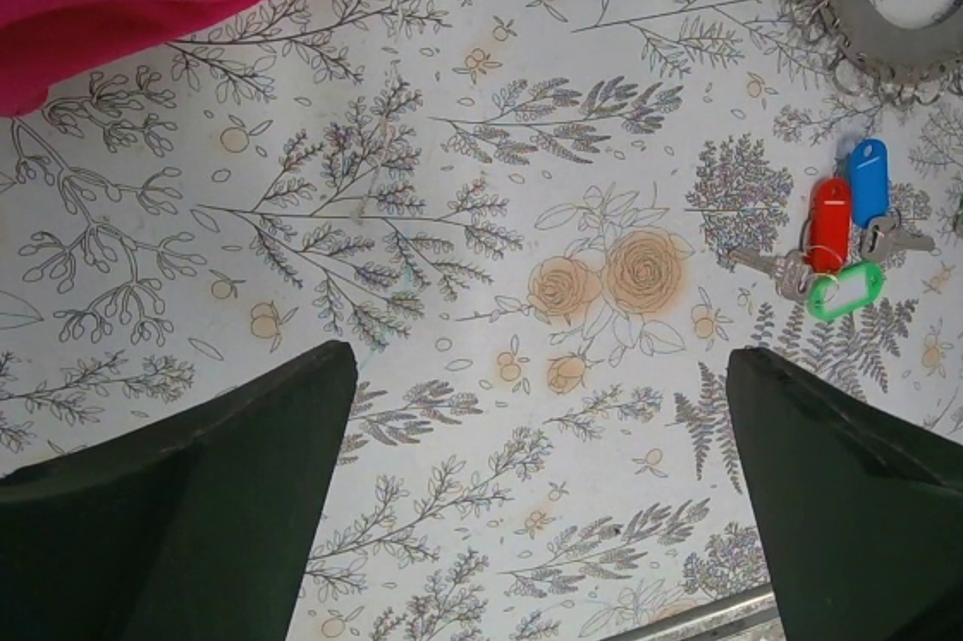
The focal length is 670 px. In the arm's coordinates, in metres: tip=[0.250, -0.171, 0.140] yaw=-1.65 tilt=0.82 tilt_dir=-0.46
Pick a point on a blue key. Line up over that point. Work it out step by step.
Blue key: pixel (869, 179)
Spot straight below the gripper: (422, 280)
Error right in the image ≈ 0.220 m
Error up in the image ≈ 0.043 m
Image right, in the arm's axes = (cos(yaw), sin(yaw)) = (cos(-1.65), sin(-1.65)) = (-0.079, -0.997)
Image up, in the arm's axes = (-sin(yaw), cos(yaw)) = (0.997, -0.079)
Move = error right · image right + error up · image up = 0.220 · (-0.079, -0.997) + 0.043 · (0.997, -0.079) = (0.025, -0.223) m
Goal = tip + move = (0.250, -0.171) + (0.025, -0.223) = (0.275, -0.394) m
Length of the move = √(0.025² + (-0.223)²) = 0.224 m
Lined up to begin with (within 0.02 m)? 0.224 ≥ 0.02, so no
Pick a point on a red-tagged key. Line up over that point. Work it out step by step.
Red-tagged key: pixel (831, 205)
Spot straight below the gripper: (422, 280)
Error right in the image ≈ 0.199 m
Error up in the image ≈ 0.030 m
Image right, in the arm's axes = (cos(yaw), sin(yaw)) = (cos(-1.65), sin(-1.65)) = (-0.079, -0.997)
Image up, in the arm's axes = (-sin(yaw), cos(yaw)) = (0.997, -0.079)
Move = error right · image right + error up · image up = 0.199 · (-0.079, -0.997) + 0.030 · (0.997, -0.079) = (0.014, -0.201) m
Goal = tip + move = (0.250, -0.171) + (0.014, -0.201) = (0.264, -0.372) m
Length of the move = √(0.014² + (-0.201)²) = 0.201 m
Lined up to begin with (within 0.02 m)? 0.201 ≥ 0.02, so no
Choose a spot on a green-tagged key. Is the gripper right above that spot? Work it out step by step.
Green-tagged key: pixel (838, 293)
Spot straight below the gripper: (422, 280)
Error right in the image ≈ 0.210 m
Error up in the image ≈ -0.015 m
Image right, in the arm's axes = (cos(yaw), sin(yaw)) = (cos(-1.65), sin(-1.65)) = (-0.079, -0.997)
Image up, in the arm's axes = (-sin(yaw), cos(yaw)) = (0.997, -0.079)
Move = error right · image right + error up · image up = 0.210 · (-0.079, -0.997) + (-0.015) · (0.997, -0.079) = (-0.032, -0.208) m
Goal = tip + move = (0.250, -0.171) + (-0.032, -0.208) = (0.218, -0.379) m
Length of the move = √((-0.032)² + (-0.208)²) = 0.210 m
Lined up (within 0.02 m)? 0.210 ≥ 0.02, so no
